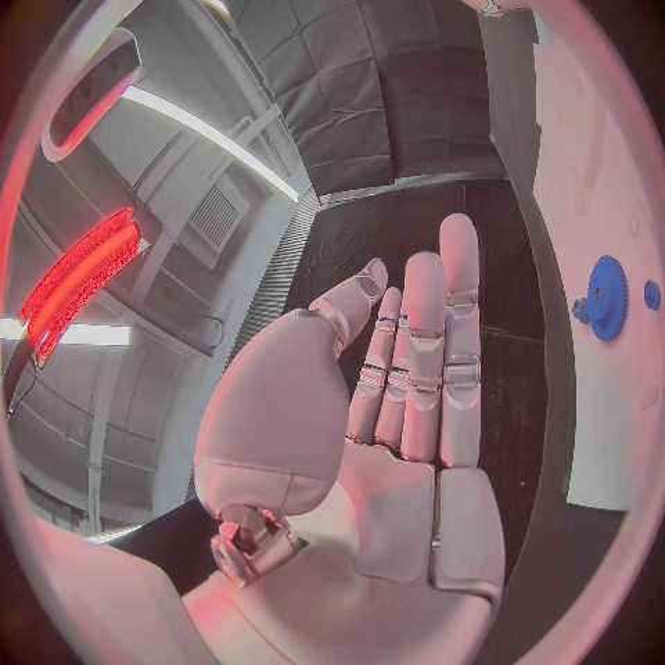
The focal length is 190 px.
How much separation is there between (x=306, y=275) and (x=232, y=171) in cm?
144.8

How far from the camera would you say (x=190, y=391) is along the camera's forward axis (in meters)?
1.43

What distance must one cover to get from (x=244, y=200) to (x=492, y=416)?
98.13 inches

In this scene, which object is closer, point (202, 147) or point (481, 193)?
point (481, 193)

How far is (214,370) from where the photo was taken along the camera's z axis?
1534 millimetres

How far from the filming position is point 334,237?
1.21 meters

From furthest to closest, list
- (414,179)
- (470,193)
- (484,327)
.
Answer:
(414,179), (470,193), (484,327)

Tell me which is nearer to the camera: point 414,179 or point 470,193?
point 470,193

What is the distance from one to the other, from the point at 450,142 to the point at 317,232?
1001 mm

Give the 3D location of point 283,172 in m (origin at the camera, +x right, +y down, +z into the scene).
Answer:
(-0.685, -1.701, 2.103)

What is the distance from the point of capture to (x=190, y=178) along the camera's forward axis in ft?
3.74

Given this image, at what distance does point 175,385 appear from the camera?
1347mm

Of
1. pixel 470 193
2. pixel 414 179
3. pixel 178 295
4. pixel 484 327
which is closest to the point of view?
pixel 484 327

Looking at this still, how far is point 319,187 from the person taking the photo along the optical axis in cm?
119.1

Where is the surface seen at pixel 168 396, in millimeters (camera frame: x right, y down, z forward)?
(-1519, 464, 1285)

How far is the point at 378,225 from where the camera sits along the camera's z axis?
1048mm

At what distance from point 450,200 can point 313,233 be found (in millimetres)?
961

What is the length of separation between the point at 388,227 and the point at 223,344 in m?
1.58

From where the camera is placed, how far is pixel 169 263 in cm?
126.1

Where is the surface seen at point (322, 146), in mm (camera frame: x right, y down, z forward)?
(-78, -896, 920)

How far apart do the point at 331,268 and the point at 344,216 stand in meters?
0.37

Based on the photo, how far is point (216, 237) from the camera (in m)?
1.60

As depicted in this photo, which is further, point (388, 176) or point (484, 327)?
point (388, 176)
